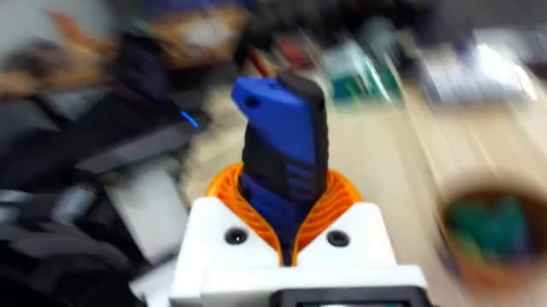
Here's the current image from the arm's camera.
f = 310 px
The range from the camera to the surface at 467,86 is 0.655 m.
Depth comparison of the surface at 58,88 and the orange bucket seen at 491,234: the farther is the surface at 58,88.
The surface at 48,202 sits 0.425 m from the camera.
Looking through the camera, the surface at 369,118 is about 0.684 m away.
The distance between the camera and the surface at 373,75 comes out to 0.790 m.
